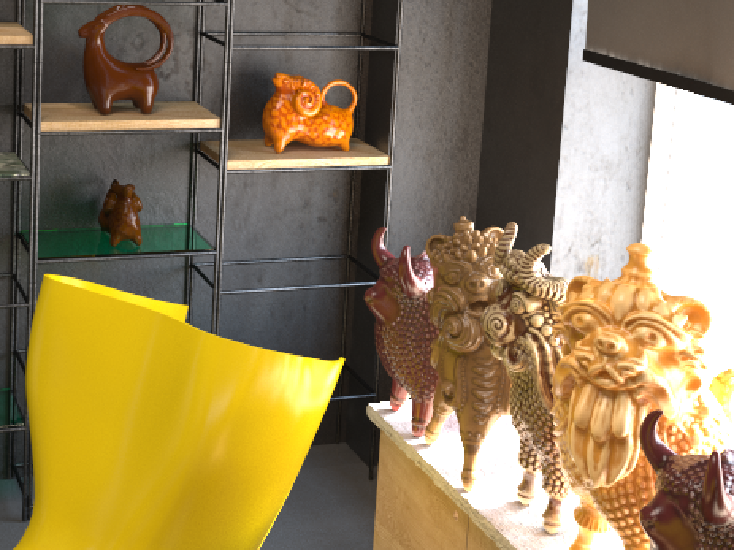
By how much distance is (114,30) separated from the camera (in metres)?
3.77

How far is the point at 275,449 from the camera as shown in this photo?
8.97 ft

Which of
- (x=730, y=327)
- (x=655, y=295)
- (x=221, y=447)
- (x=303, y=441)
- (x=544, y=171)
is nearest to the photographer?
(x=655, y=295)

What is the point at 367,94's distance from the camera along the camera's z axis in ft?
13.5

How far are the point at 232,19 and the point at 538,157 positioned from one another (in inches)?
35.8

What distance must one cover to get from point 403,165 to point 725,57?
1209 millimetres

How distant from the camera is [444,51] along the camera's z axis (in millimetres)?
3978

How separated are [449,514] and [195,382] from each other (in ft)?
2.33

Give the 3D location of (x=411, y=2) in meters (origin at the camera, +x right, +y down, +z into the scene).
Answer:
(0.13, -0.76, 3.89)

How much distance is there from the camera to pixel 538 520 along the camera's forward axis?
2.83 meters

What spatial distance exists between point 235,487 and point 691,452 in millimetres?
855

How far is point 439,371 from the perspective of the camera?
296cm

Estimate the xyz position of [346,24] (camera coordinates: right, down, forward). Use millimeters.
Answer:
(-59, -727, 4033)

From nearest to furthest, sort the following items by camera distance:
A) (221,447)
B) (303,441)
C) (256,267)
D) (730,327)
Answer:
(221,447), (303,441), (256,267), (730,327)

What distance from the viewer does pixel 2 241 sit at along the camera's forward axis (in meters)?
3.83

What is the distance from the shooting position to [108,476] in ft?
9.21

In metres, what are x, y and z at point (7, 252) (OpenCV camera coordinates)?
(-0.99, -0.06, 3.84)

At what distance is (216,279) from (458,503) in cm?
116

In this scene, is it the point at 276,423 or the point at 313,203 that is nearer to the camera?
the point at 276,423

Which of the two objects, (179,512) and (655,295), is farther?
(179,512)

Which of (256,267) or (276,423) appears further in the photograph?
(256,267)

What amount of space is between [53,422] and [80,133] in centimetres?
94

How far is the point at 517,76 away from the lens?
153 inches
